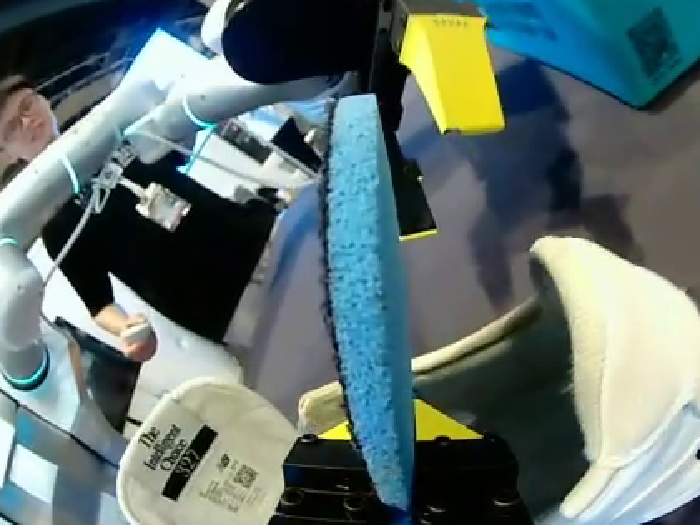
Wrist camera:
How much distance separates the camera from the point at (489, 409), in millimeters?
143 mm
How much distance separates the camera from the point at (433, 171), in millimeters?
373 mm
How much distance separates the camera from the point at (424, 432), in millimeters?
90 mm
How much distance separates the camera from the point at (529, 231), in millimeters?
218 mm
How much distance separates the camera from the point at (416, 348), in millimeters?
257 mm
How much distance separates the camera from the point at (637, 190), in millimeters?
154 mm
